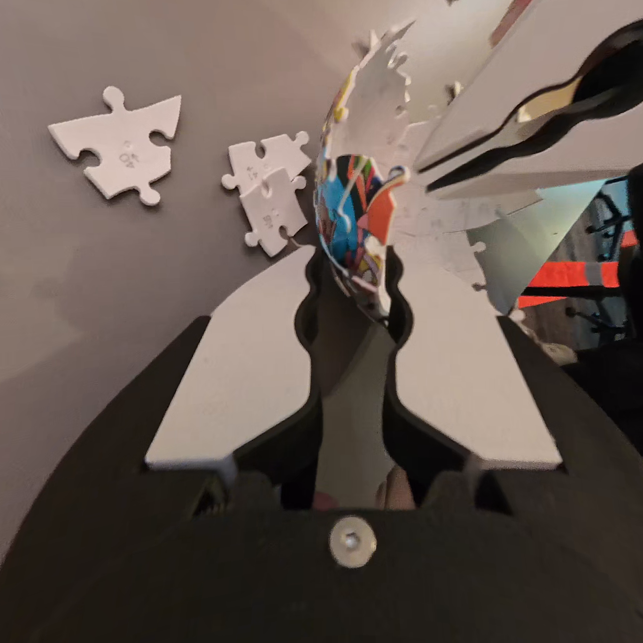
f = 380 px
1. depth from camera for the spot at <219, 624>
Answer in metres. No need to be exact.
0.05 m
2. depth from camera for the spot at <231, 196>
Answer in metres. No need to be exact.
0.14 m
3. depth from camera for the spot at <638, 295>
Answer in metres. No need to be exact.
0.35 m
